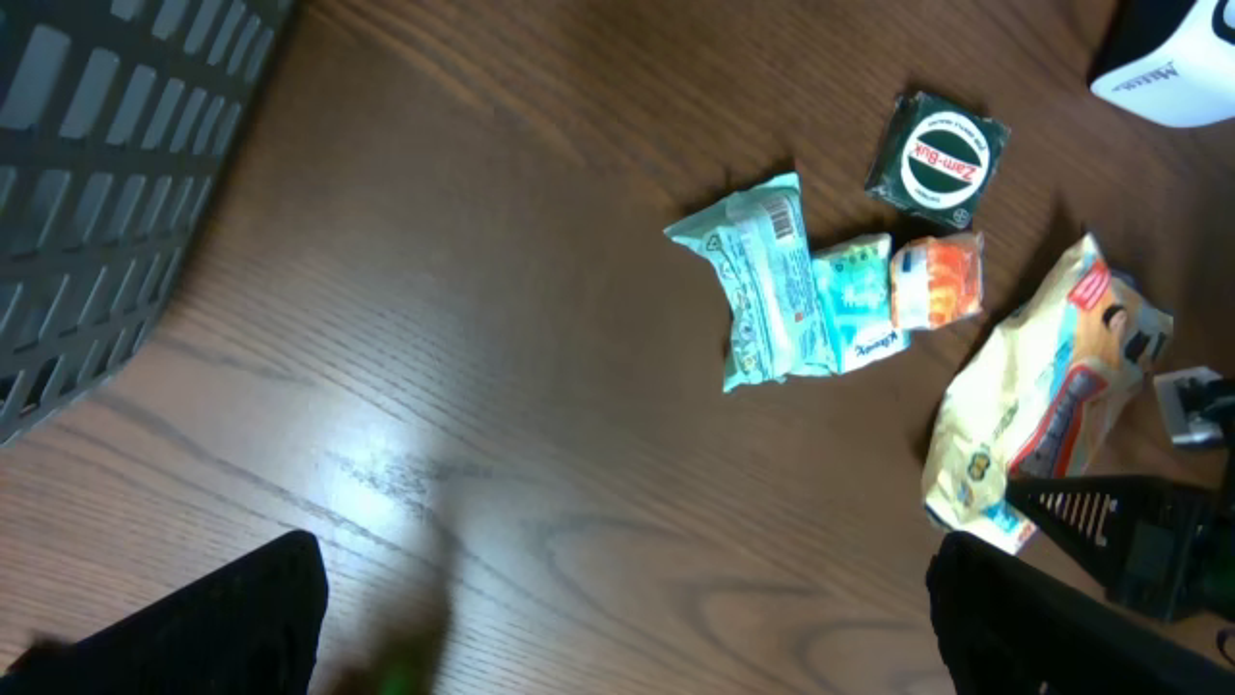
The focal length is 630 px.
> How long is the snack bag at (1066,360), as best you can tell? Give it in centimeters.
around 19 cm
